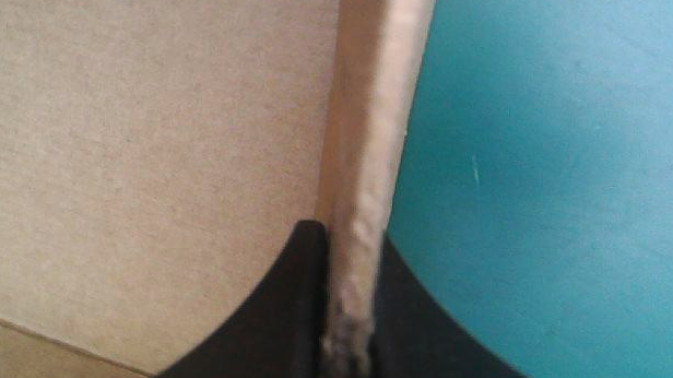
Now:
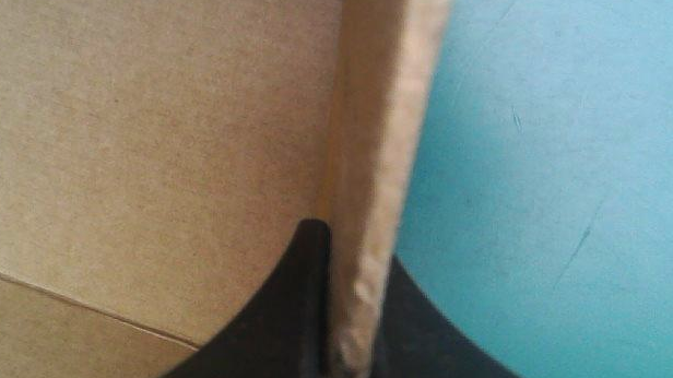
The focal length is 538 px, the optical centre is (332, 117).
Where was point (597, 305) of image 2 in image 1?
out of view
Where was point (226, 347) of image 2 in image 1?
on the gripper
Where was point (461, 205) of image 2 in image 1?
hidden
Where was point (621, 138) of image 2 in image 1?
[609, 219]
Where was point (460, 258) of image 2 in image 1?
hidden
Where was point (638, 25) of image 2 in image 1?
[664, 66]
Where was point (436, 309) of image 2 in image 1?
on the gripper
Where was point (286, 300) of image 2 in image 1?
on the gripper
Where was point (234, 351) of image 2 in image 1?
on the gripper
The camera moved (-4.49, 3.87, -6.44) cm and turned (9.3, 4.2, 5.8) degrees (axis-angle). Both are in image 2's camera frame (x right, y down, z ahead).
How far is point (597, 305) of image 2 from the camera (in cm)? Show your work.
Same point in image 1: out of view, so can't triangulate
Depth by eye ≈ 22.4 cm
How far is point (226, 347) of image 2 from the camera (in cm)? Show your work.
Same point in image 1: it moves with the camera, so can't triangulate
Depth by eye ≈ 7.1 cm
